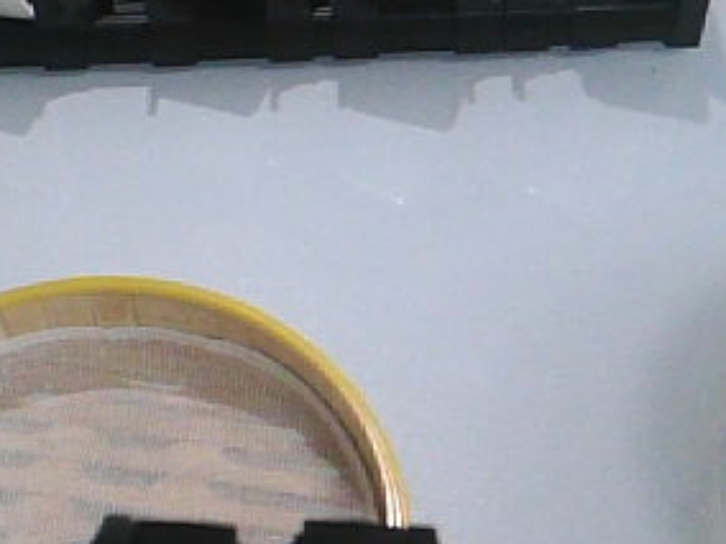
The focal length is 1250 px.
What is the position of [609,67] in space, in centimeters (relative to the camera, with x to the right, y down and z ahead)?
(12.2, -10.1, 64.3)

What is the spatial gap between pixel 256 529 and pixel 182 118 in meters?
0.258

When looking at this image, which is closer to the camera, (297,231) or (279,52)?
(297,231)

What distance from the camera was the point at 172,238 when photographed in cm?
57.1

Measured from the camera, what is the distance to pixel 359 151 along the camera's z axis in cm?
60.8

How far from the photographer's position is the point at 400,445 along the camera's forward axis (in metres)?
0.494

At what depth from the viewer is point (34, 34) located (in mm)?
641

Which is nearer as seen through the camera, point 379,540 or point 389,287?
point 379,540

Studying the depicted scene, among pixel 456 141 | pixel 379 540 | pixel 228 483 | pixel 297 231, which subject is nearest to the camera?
pixel 379 540

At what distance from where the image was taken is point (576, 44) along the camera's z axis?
650 millimetres

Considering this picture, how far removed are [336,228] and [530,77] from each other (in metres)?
0.139

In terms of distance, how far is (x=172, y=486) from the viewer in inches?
17.72

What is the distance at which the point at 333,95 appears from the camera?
635mm

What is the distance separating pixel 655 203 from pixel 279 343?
0.699ft

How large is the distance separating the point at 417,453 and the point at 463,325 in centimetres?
6.8

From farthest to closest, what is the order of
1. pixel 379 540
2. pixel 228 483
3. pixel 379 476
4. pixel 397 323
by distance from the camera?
pixel 397 323 → pixel 228 483 → pixel 379 476 → pixel 379 540

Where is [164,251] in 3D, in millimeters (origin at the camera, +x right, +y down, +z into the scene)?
(-90, -9, 565)

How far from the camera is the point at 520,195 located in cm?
58.5

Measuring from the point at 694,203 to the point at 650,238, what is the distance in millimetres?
31

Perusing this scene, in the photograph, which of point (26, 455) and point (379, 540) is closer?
point (379, 540)

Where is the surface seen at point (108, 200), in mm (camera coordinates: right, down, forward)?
(-120, -34, 588)

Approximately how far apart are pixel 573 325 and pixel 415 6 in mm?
200

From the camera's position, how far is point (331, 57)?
2.146 feet
